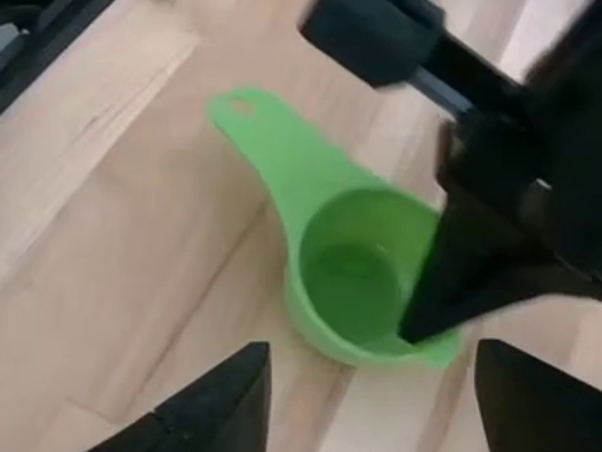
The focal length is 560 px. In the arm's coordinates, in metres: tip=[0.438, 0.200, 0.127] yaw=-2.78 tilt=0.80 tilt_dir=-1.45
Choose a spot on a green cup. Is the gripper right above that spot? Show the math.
Green cup: at (357, 281)
Spot straight below the gripper: (268, 436)
Gap right in the picture ≈ 0.035 m
Gap up in the picture ≈ 0.065 m
Picture right, in the arm's axes = (cos(yaw), sin(yaw)) = (cos(-2.78), sin(-2.78)) = (-0.935, -0.354)
Picture up, in the arm's axes = (-sin(yaw), cos(yaw)) = (0.354, -0.935)
Move = gap right · picture right + gap up · picture up = 0.035 · (-0.935, -0.354) + 0.065 · (0.354, -0.935) = (-0.010, -0.073) m
New position = tip + move = (0.438, 0.200) + (-0.010, -0.073) = (0.428, 0.127) m
Distance to move = √((-0.010)² + (-0.073)²) = 0.074 m
Lined up (within 0.02 m)? 0.074 ≥ 0.02, so no
